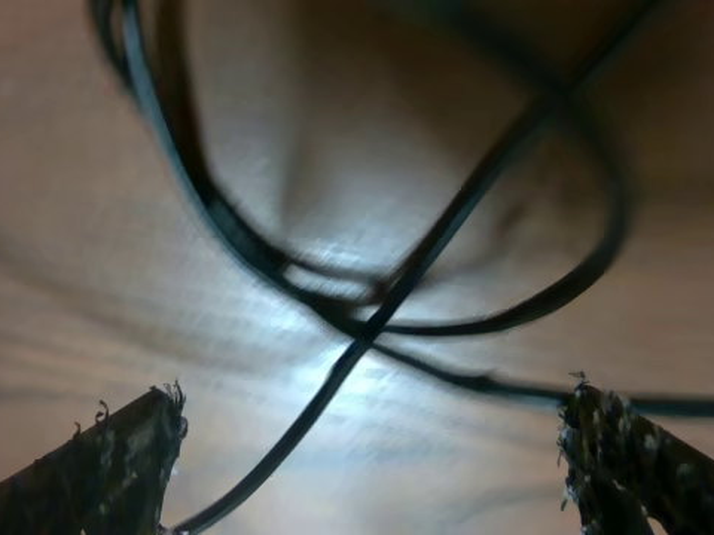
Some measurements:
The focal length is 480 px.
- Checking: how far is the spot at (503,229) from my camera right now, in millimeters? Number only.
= 131
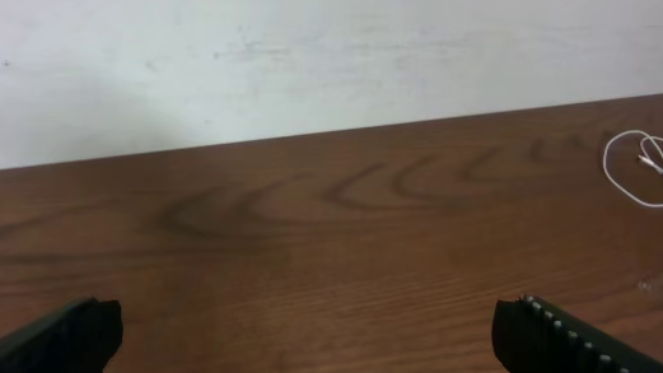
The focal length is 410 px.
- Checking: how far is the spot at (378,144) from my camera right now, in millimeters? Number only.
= 591
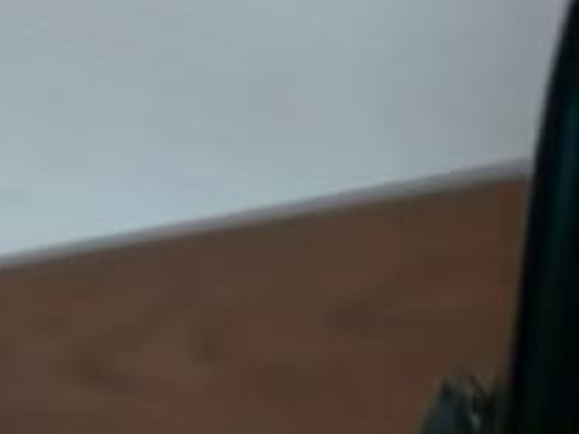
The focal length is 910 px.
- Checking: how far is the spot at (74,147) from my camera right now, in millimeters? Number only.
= 687
